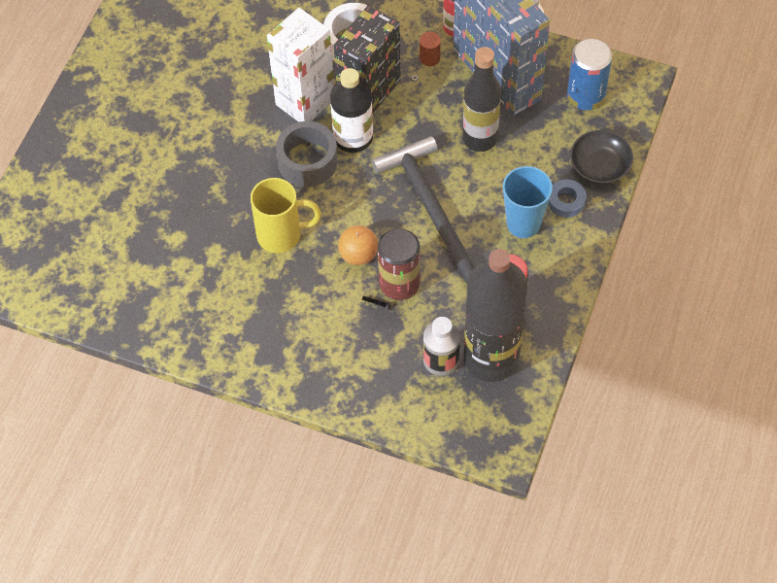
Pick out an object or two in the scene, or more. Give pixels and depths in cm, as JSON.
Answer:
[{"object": "box", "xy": [510, 44], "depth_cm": 272.0}]

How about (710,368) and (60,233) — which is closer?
(60,233)

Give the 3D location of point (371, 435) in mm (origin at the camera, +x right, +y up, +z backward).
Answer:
(-26, -223, -2582)

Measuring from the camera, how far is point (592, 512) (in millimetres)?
3424

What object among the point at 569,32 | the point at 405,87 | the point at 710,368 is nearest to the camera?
the point at 405,87

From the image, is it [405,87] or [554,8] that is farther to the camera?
[554,8]

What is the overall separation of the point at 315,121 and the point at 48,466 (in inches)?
43.76

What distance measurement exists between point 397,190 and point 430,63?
26.3cm

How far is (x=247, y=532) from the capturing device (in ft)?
11.203

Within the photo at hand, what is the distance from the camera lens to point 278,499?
344.9 centimetres

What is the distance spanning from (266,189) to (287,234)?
7.9 centimetres

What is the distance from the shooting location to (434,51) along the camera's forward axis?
2889 mm

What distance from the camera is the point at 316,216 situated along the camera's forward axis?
2.708 m

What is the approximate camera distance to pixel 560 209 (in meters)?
2.753

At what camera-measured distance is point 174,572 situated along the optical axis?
3.376 meters

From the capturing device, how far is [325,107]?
9.453 feet

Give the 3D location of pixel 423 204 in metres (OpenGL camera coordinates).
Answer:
(0.059, 0.144, -2.767)

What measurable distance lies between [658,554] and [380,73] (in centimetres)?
120.0
